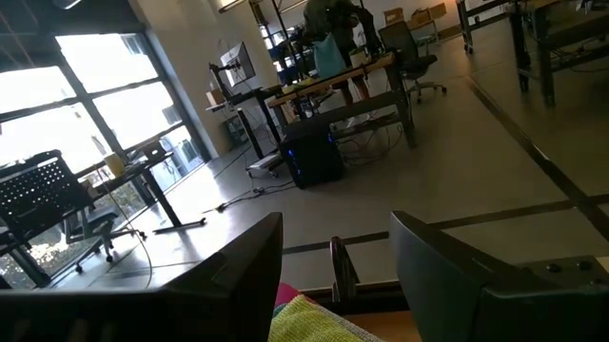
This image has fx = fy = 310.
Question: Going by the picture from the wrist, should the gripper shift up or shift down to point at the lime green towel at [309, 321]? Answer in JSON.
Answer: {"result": "down"}

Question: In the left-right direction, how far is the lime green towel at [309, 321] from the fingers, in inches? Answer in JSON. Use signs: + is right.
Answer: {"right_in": -0.4}

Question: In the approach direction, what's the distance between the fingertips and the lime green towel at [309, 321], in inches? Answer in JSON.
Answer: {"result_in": 2.0}

